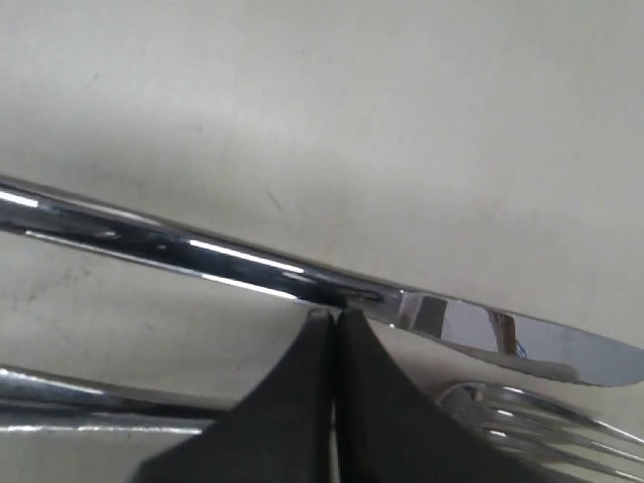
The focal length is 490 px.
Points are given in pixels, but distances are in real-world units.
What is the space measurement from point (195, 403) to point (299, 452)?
0.075 metres

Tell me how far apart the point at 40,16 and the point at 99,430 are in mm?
96

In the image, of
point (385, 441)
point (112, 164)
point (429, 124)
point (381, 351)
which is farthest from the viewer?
point (429, 124)

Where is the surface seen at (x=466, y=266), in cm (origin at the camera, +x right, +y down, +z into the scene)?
(4.3, 1.3, 14.7)

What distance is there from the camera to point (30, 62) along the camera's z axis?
0.109 metres

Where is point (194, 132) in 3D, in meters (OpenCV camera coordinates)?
(-0.031, -0.022, 0.120)

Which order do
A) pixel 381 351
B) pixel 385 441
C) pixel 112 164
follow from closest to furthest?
pixel 385 441 < pixel 381 351 < pixel 112 164

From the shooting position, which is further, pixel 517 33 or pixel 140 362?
pixel 517 33

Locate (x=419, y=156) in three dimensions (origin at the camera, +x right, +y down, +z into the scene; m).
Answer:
(0.027, -0.018, 0.138)

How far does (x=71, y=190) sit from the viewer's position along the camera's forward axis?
0.114 metres

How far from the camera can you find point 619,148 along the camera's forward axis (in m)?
0.158

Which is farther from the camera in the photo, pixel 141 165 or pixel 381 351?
pixel 141 165

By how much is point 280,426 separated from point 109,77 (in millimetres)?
87

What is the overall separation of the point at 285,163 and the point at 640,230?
0.398 ft

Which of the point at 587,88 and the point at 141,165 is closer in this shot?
the point at 141,165

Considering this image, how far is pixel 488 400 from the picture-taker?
5.90 inches

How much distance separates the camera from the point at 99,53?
0.369 ft

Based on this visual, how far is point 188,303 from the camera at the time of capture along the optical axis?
0.124m

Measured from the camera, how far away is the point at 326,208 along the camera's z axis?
13.2cm

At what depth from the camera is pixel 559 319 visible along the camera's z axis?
0.159 m

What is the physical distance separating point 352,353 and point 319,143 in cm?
5.8

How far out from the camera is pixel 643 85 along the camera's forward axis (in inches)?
6.20

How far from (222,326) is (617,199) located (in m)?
0.129
